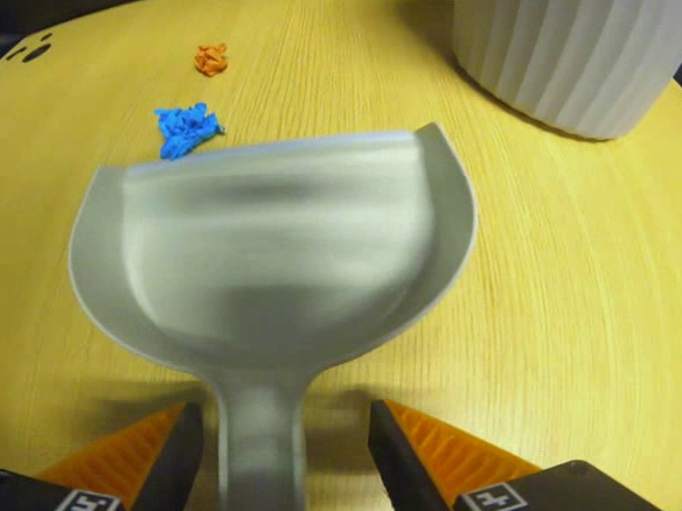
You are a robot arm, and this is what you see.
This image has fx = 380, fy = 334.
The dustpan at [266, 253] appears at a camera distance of 18 centimetres.
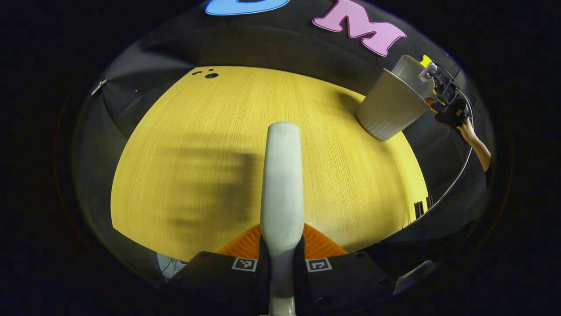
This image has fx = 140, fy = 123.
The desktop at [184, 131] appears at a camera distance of 28 centimetres.
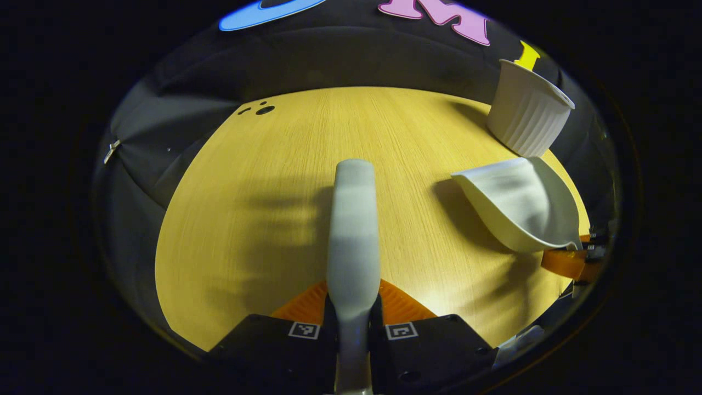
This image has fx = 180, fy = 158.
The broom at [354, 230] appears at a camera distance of 12 centimetres.
